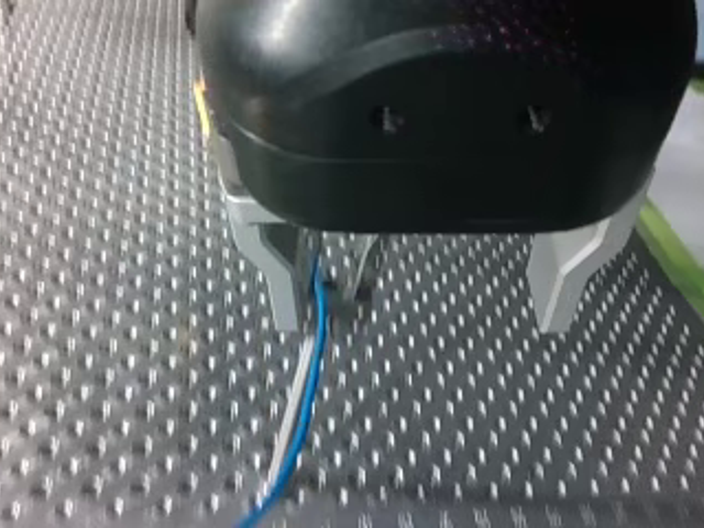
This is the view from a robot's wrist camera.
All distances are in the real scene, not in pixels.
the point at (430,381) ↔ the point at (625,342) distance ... 16.0 cm
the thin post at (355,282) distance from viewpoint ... 23.7 cm
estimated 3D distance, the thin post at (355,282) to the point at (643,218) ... 44.5 cm
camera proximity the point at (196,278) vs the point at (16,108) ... the point at (196,278)
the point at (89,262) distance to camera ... 39.5 cm
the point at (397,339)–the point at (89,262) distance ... 18.7 cm
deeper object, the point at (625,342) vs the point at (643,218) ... the point at (643,218)
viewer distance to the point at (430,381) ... 38.5 cm
